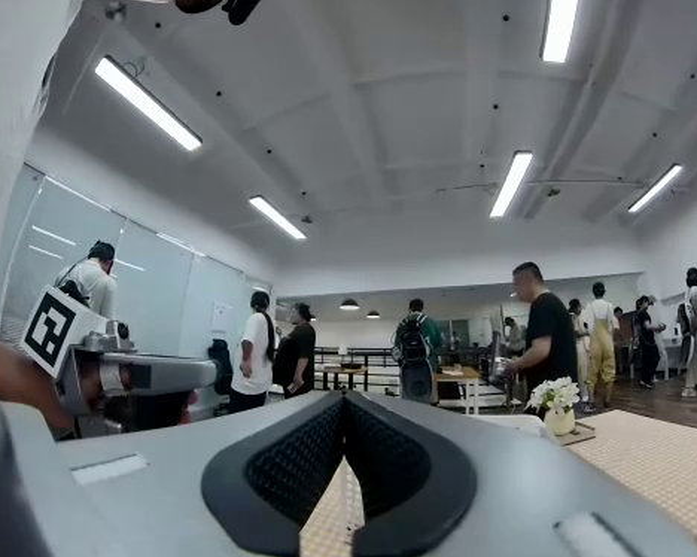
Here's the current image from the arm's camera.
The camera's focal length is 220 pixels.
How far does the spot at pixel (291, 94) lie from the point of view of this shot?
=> about 2034 millimetres
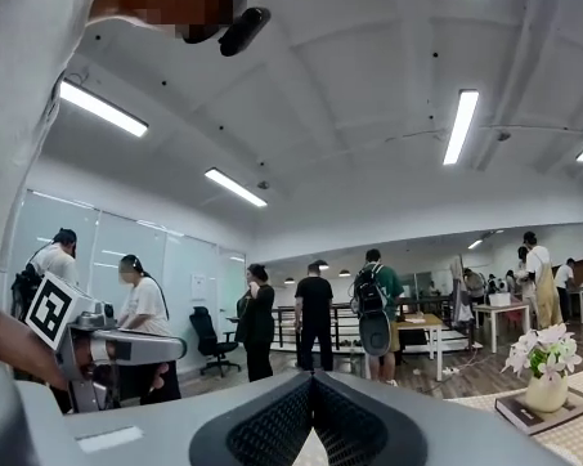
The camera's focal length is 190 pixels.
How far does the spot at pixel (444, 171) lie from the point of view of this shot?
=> about 3111 millimetres
